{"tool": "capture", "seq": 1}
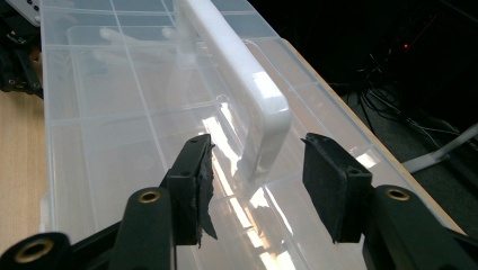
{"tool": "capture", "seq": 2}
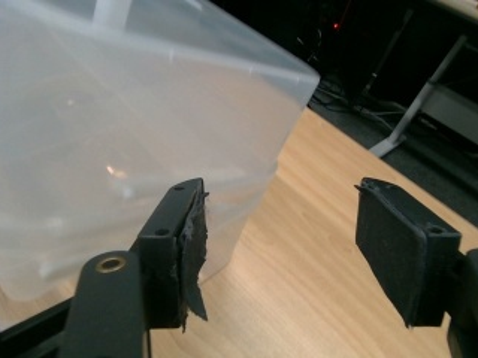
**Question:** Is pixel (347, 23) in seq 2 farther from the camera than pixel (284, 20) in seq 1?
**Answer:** yes

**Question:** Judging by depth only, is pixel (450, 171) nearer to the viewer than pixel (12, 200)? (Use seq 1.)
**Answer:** no

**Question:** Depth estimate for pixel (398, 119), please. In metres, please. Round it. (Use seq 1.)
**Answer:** roughly 1.6 m

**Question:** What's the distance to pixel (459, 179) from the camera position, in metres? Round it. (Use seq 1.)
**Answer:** roughly 1.4 m

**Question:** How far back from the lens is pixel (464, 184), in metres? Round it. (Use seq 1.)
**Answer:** roughly 1.4 m

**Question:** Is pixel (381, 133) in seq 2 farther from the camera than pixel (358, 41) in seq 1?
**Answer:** yes

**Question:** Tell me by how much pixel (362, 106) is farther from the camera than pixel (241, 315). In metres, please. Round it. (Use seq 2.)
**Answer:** roughly 1.6 m

